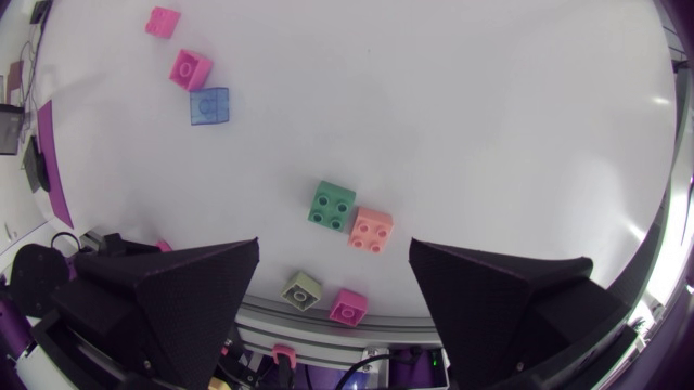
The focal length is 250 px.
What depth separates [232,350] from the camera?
0.260 m

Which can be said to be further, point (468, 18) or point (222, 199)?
point (222, 199)

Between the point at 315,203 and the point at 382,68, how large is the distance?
0.120m

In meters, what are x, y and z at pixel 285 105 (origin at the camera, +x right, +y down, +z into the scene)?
(-0.043, -0.064, 0.195)

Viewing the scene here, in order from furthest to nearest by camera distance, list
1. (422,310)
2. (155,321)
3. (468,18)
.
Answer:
(422,310) > (468,18) > (155,321)

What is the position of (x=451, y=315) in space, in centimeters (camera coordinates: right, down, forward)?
(3.8, 4.5, 6.7)

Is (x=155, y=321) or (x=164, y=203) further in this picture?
(x=164, y=203)

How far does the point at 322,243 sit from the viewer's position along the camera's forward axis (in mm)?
233

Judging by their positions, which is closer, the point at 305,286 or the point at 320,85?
the point at 320,85

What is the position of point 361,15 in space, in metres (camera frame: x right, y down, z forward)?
(0.019, -0.132, 0.163)

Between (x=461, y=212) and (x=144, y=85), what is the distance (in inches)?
14.39

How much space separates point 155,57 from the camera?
0.633 feet

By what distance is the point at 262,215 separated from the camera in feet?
0.765

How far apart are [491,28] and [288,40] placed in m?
0.173

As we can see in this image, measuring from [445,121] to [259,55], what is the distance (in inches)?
6.47

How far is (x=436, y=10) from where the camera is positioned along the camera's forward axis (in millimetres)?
151

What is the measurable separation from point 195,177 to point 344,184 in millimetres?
158

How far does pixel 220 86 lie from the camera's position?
19.6cm

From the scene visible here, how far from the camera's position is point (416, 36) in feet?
0.533

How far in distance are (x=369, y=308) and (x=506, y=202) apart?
0.187m

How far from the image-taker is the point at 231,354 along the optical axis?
263mm

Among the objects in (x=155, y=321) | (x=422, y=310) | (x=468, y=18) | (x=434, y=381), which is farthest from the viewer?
(x=422, y=310)

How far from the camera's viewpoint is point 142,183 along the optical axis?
0.818ft
